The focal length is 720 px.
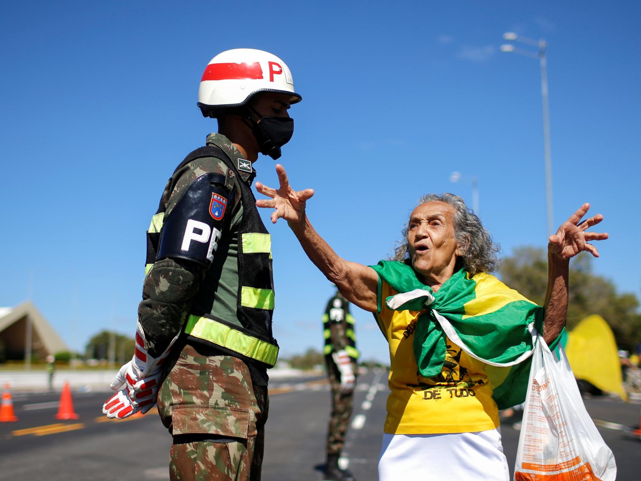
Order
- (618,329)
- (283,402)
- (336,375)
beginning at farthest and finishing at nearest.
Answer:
(618,329) → (283,402) → (336,375)

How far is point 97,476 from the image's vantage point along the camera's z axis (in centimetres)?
805

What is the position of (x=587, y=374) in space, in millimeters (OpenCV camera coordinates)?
(3176, 1590, 8533)

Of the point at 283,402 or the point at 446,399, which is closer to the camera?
the point at 446,399

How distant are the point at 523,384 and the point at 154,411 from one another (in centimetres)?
1782

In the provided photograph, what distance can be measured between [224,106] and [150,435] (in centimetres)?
1054

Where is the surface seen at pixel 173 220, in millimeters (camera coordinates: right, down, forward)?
(-552, -77, 2728)

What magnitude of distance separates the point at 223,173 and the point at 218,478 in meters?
1.17

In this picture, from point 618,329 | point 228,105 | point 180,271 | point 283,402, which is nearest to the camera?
point 180,271

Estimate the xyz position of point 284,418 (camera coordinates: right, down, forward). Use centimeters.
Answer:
(-84, 420, 1706)

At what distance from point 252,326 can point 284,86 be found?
3.60ft

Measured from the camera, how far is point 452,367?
11.4 feet

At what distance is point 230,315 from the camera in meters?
2.89

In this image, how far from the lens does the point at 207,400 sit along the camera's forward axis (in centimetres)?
275

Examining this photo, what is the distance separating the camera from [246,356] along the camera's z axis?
2.86 m

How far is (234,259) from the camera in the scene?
297 cm

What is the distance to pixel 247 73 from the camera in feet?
10.5

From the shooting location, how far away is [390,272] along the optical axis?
3.51 m

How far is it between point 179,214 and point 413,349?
4.61ft

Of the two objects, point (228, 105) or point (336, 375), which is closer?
point (228, 105)

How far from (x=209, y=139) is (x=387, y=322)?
49.8 inches

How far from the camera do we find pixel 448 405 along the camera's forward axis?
340cm

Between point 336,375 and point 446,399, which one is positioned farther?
point 336,375
